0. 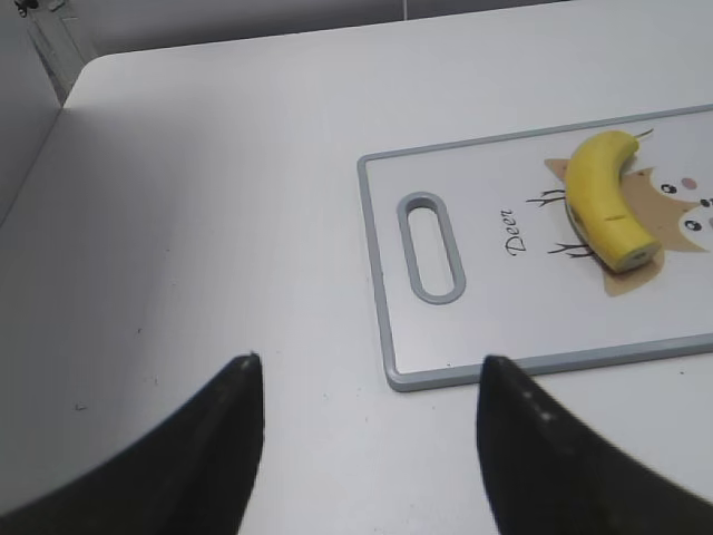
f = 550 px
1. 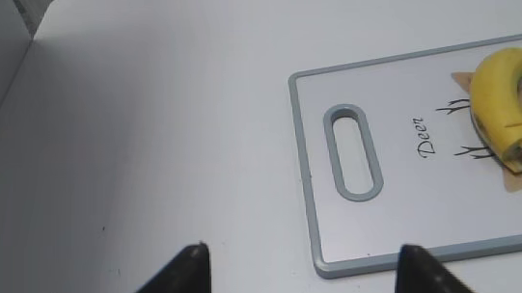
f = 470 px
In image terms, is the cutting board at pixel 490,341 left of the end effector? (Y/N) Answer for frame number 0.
N.
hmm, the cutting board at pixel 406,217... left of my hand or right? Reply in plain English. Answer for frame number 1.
Looks like right.
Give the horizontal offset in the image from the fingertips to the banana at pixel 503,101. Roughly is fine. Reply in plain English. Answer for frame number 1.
That's 0.17 m to the right.
